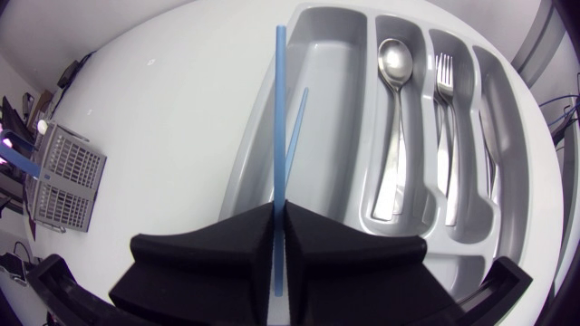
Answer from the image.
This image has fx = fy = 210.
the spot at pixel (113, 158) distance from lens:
24.9cm
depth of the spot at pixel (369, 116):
13.6cm
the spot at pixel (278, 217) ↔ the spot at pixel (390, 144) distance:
13.0cm
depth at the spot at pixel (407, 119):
17.8cm
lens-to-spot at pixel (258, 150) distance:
15.9cm
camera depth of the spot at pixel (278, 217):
9.5cm
